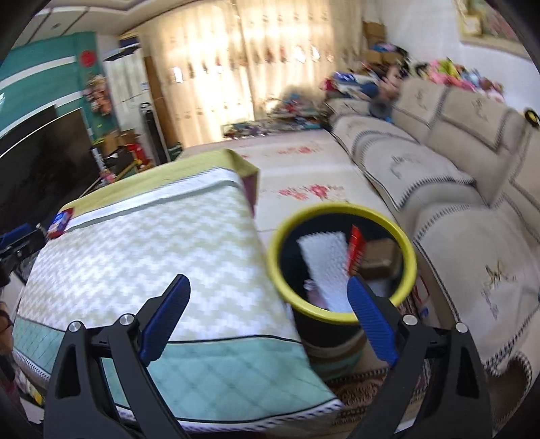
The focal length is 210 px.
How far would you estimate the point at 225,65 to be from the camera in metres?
2.127

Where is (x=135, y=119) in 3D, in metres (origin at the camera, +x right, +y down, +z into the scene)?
(-1.672, -1.271, 1.984)

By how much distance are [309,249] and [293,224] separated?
69 millimetres

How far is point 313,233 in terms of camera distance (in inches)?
15.10

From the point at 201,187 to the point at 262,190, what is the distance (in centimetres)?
97.1

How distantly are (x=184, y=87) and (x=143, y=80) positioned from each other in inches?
23.67

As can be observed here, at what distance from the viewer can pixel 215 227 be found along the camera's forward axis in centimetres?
30.4

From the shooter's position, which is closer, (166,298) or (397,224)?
(166,298)

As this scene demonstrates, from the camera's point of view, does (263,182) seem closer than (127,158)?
Yes

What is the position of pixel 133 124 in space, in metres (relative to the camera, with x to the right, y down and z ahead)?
(-1.694, -1.220, 2.003)

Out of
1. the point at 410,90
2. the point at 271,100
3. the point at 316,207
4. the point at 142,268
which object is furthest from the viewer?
the point at 271,100

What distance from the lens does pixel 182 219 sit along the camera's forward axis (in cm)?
33.1

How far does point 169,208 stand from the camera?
0.361 m

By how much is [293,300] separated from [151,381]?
21.9 centimetres

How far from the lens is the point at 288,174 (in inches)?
58.53

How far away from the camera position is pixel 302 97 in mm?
2416

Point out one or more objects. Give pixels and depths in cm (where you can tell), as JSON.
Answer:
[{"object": "white sheet", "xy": [324, 267], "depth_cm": 29.6}, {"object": "packet", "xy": [61, 220]}, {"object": "bin", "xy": [341, 208], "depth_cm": 37.3}, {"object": "red wrapper", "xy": [356, 248], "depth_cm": 31.6}, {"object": "flowered low bed", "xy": [304, 176], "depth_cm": 144.7}, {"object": "patterned rug", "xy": [371, 382], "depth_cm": 56.4}]

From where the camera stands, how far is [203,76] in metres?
2.178
